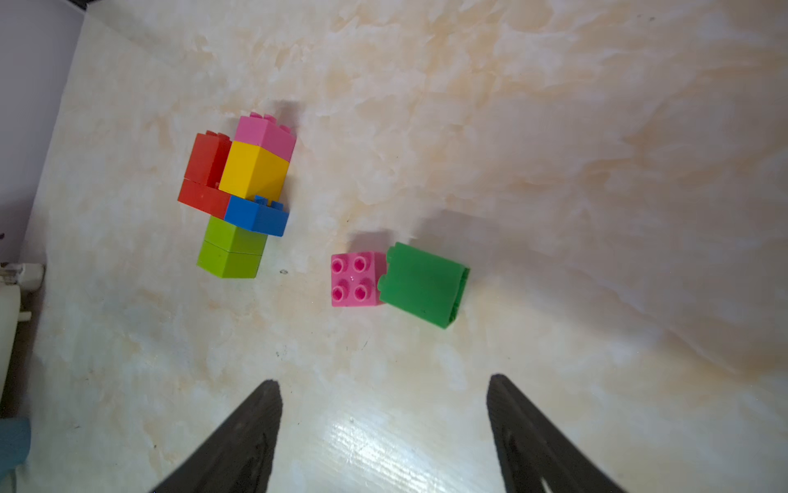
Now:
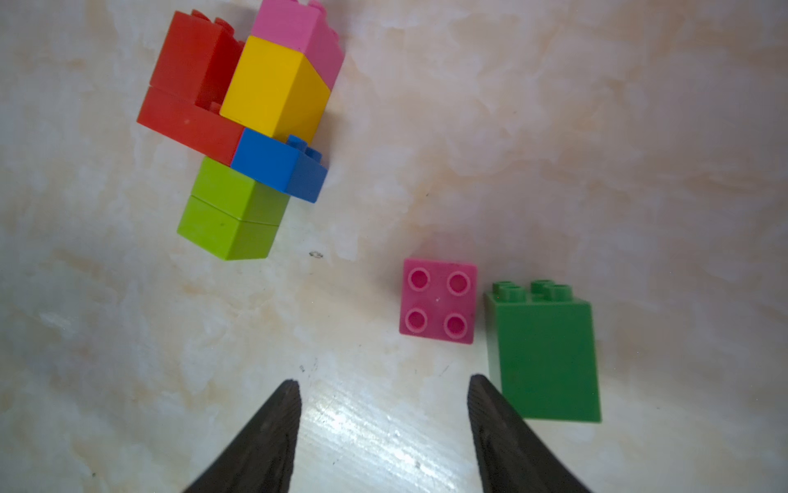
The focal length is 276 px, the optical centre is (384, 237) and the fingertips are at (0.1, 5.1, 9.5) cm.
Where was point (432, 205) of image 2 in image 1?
[351, 227]
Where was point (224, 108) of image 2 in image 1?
[221, 185]
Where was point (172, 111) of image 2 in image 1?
[195, 191]
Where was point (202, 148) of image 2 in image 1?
[209, 211]
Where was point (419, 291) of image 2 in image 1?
[337, 274]
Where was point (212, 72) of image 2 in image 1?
[215, 165]
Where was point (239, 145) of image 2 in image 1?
[228, 205]
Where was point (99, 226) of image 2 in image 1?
[162, 270]
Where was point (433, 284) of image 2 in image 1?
[345, 268]
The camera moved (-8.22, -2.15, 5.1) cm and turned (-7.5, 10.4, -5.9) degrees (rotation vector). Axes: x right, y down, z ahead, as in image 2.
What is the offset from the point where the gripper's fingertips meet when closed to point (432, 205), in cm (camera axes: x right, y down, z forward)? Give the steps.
Match in image 1: (351, 227)
Lens distortion: small
Corrected for the turn = (351, 227) rotated by (7.5, -10.4, 5.9) degrees = (301, 183)
Parallax in x = 301 - 432 = -131 px
Pixels from centre = 301 - 384 = -83 px
Depth = (focal length · move right - pixels from centre · move ahead) / parallax = (276 · (-8.22) - (-83) · 5.1) / (-131) = (-2268.72 - (-423.3)) / (-131) = -1845.42 / (-131) = 14.1 cm
Right of the camera = (x - centre x) · depth / focal length = (432 - 384) · 14.1 / 276 = 2.5 cm
Down from the camera = (y - centre y) · depth / focal length = (205 - 237) · 14.1 / 276 = -1.6 cm
Offset = (right, down, depth) - fingertips = (2.5, -1.6, 14.1) - (0.1, 5.1, 9.5) = (2.4, -6.7, 4.6) cm
Would closing now pinch that exact spot? no
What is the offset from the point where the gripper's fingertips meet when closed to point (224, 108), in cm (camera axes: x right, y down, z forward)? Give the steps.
Match in image 1: (221, 185)
Lens distortion: small
Corrected for the turn = (221, 185) rotated by (7.5, -10.4, 5.9) degrees = (145, 113)
Parallax in x = 145 - 224 = -79 px
Pixels from centre = 145 - 384 = -239 px
Depth = (focal length · move right - pixels from centre · move ahead) / parallax = (276 · (-8.22) - (-239) · 5.1) / (-79) = (-2268.72 - (-1218.9)) / (-79) = -1049.82 / (-79) = 13.3 cm
Right of the camera ≈ -7.7 cm
Down from the camera ≈ -5.8 cm
Offset = (right, down, depth) - fingertips = (-7.7, -5.8, 13.3) - (0.1, 5.1, 9.5) = (-7.8, -10.9, 3.8) cm
Would closing now pinch that exact spot? no
